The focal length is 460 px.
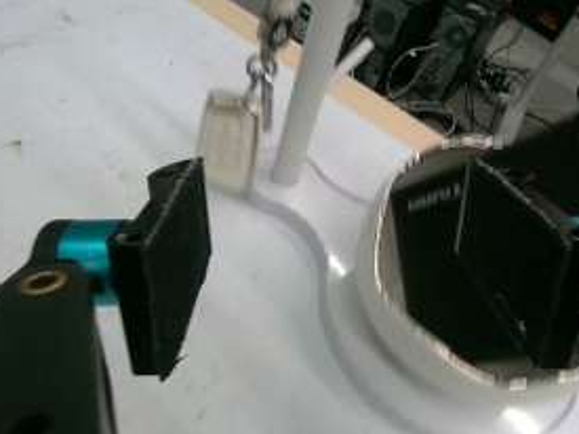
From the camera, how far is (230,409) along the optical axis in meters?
0.226

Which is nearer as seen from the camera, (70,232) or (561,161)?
(70,232)

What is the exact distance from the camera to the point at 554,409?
25.1 centimetres

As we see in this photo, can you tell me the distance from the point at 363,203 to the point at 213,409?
0.170 metres

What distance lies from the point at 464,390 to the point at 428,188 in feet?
0.335

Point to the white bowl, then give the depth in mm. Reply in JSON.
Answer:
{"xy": [375, 281], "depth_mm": 212}

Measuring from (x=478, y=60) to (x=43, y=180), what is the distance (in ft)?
5.990

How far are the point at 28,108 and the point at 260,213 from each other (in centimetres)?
18.9

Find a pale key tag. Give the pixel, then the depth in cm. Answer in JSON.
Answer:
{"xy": [230, 137], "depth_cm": 28.1}

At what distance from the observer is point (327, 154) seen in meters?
0.370

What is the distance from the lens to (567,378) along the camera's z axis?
0.185 metres

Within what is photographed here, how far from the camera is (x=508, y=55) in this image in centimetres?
211.2

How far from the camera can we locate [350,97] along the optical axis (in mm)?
447

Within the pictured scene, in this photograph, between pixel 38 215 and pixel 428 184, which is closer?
pixel 428 184

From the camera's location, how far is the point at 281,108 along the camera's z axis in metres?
0.400

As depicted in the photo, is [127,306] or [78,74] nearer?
[127,306]

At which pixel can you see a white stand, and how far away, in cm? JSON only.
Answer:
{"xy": [314, 70], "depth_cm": 26.0}

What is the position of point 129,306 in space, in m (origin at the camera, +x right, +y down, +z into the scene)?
(-0.027, 0.015, 0.079)

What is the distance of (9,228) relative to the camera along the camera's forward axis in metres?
0.268

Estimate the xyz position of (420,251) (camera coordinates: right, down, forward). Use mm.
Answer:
(69, 18, 241)
